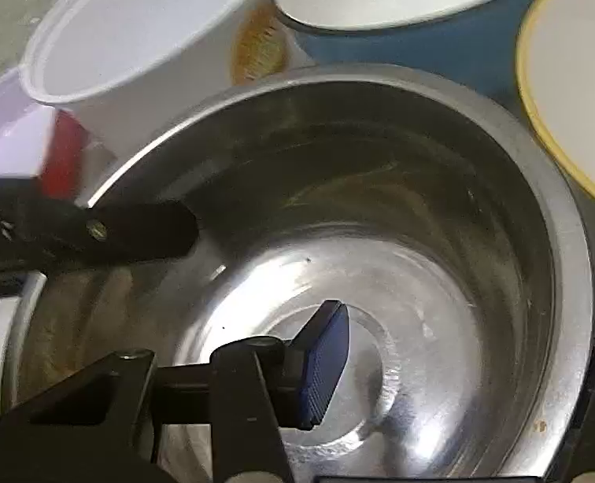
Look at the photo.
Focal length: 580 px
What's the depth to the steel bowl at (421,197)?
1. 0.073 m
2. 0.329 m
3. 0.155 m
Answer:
3. 0.155 m
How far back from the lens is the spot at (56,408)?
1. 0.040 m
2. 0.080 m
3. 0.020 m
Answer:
2. 0.080 m
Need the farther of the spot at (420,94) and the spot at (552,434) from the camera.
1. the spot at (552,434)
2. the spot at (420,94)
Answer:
2. the spot at (420,94)
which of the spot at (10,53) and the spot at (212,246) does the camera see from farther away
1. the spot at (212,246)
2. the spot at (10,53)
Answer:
2. the spot at (10,53)
